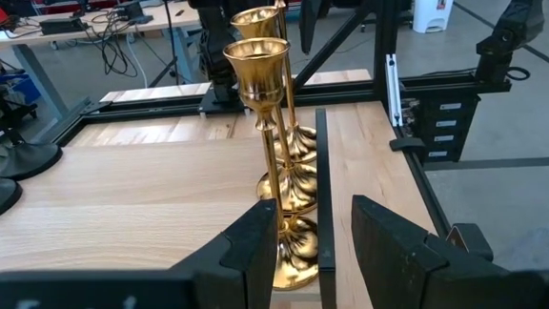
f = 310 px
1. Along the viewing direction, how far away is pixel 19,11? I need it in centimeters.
231.2
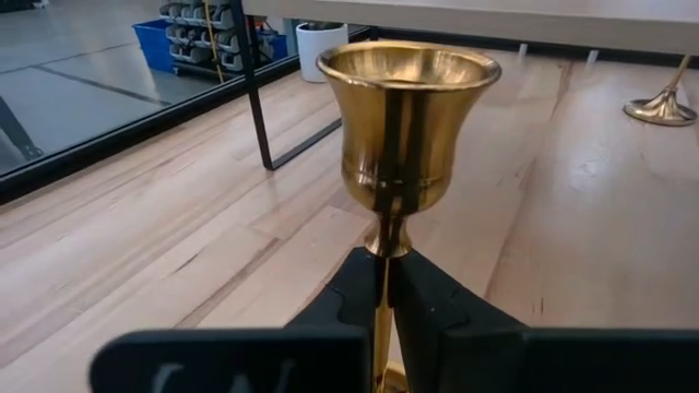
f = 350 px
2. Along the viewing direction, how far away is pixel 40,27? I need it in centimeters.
417.1
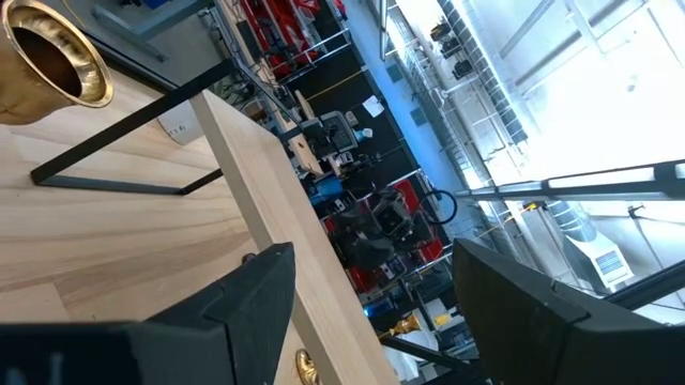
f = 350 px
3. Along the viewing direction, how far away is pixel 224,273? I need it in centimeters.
45.2
